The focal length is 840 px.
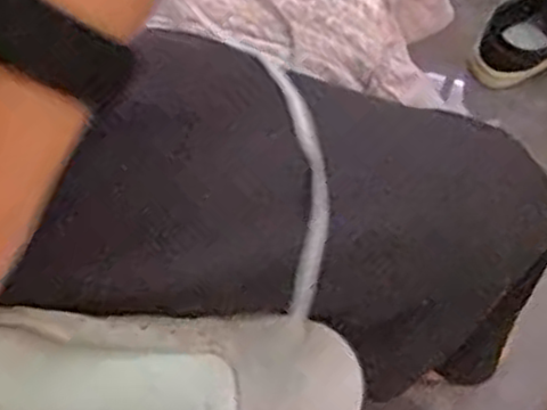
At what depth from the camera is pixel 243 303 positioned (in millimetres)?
381

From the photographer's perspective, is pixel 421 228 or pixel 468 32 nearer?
pixel 421 228

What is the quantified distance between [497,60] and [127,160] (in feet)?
2.355

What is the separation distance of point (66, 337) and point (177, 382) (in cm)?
5.5

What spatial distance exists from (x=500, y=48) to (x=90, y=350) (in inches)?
29.87

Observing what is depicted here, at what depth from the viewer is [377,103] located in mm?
452

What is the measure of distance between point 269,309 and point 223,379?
0.038m

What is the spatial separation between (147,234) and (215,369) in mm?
69

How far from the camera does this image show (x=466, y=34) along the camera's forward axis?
992mm

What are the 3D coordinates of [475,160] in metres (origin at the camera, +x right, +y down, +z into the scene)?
(0.106, -0.024, 0.443)

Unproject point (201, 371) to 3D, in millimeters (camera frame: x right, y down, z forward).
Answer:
(-32, 74, 376)

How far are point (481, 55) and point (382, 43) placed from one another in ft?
1.597

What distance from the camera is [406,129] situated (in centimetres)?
45.2

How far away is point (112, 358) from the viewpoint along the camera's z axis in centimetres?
35.8

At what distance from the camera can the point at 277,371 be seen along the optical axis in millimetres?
390

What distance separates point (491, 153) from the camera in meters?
0.439

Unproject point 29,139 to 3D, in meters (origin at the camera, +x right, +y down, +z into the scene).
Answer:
(-0.073, -0.019, 0.248)

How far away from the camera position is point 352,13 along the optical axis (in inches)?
21.00

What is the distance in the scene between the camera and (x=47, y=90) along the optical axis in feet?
0.809
